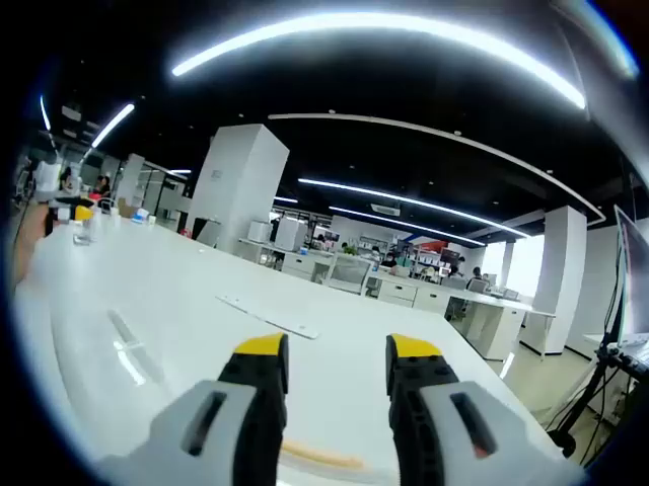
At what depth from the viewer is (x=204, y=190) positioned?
297.3cm

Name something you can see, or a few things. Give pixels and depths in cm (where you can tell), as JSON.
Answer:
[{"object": "thin flat strip", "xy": [266, 315], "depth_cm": 48.7}, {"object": "tan strip", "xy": [316, 458]}]

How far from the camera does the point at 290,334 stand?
1.391 ft

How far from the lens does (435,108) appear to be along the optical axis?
1.889m

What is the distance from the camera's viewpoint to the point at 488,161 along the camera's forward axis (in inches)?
92.66

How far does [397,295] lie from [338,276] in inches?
26.77

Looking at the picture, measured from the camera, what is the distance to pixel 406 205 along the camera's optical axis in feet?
15.152

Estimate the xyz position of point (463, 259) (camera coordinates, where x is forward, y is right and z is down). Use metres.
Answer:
(4.379, 2.956, 0.340)

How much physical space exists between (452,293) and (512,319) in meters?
0.976

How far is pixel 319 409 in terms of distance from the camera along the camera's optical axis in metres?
0.212

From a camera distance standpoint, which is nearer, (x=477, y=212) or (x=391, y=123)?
(x=391, y=123)

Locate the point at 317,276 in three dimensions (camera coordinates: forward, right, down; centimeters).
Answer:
(250.8, -22.9, 37.6)

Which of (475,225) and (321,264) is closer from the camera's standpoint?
(321,264)

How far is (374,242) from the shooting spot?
187.73 inches

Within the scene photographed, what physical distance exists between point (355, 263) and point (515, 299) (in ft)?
13.573

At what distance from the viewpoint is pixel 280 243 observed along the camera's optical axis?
2.672m

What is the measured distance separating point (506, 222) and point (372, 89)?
170.49 inches

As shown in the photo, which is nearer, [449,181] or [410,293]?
[410,293]
